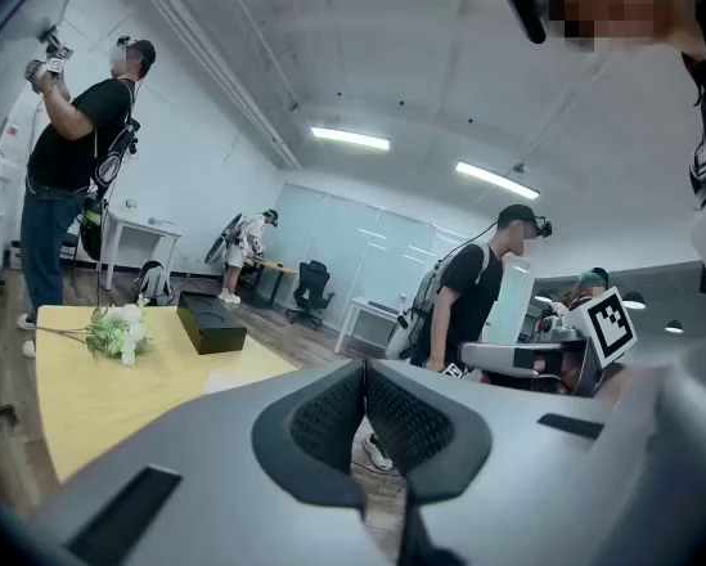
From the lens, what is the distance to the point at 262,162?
346.2 centimetres

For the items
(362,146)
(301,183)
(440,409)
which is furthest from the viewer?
(301,183)

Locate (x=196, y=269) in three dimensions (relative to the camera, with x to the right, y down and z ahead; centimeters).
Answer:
(-283.4, -19.1, 302.0)

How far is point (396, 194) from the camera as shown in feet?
11.968

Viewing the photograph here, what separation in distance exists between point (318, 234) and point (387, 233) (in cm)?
139.2

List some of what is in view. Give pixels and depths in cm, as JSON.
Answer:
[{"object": "black box", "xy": [211, 322], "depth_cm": 52.3}]

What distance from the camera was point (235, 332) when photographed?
55.7 cm

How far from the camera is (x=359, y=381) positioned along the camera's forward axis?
0.340 ft

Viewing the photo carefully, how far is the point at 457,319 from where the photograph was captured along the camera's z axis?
0.926 meters

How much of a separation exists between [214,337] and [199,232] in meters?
3.365

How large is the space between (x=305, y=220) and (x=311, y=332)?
2.272m

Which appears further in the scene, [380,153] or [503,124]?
[380,153]

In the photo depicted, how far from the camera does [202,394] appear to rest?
354 mm

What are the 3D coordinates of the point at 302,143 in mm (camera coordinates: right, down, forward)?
(-1221, -3238, 3853)

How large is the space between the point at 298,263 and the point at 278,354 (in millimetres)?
2150

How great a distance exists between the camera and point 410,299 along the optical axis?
137.34 inches

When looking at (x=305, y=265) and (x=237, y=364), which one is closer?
(x=237, y=364)

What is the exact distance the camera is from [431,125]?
8.097 ft
